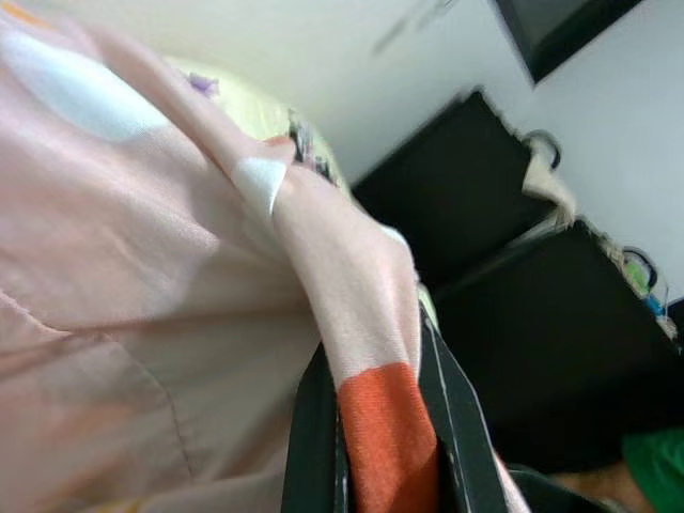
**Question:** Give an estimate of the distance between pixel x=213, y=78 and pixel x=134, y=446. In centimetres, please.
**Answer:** 79.3

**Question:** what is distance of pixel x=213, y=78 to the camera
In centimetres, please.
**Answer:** 78.1

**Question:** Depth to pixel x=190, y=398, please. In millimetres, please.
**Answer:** 105

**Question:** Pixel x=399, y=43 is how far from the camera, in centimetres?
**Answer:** 100.1

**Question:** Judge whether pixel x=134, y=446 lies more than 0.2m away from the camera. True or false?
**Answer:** False.

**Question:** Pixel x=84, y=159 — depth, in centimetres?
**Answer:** 10.6

